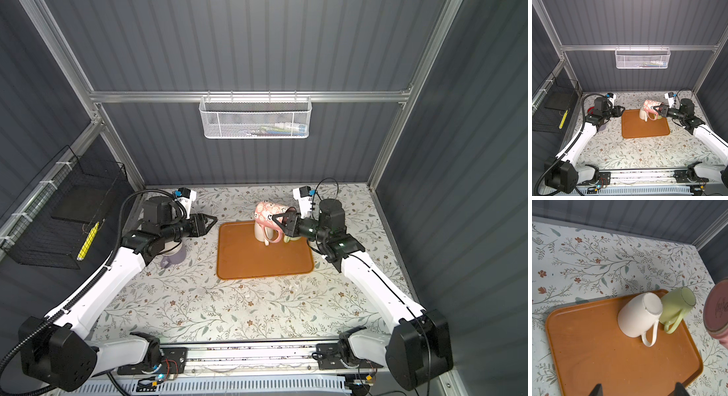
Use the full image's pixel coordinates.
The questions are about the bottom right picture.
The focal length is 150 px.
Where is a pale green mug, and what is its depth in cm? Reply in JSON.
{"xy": [677, 304], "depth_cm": 38.7}
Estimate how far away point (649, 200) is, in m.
0.487
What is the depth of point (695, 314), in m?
0.556
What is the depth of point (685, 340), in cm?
46.9
